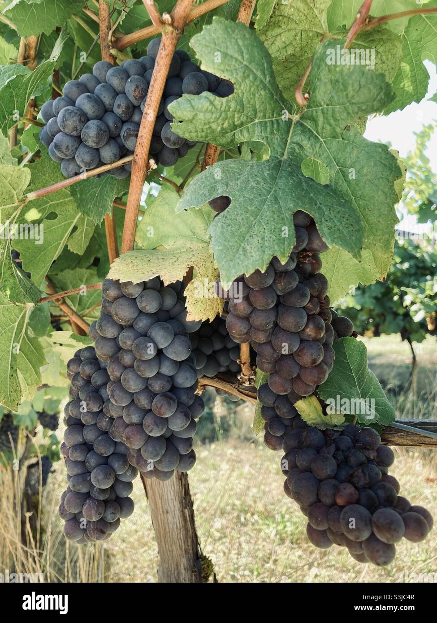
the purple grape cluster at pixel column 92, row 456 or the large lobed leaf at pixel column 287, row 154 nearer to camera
the large lobed leaf
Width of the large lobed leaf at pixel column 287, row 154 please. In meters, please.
0.135 m
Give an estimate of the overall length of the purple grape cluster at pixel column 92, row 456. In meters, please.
0.134 m
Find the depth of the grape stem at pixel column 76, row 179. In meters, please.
0.487 m
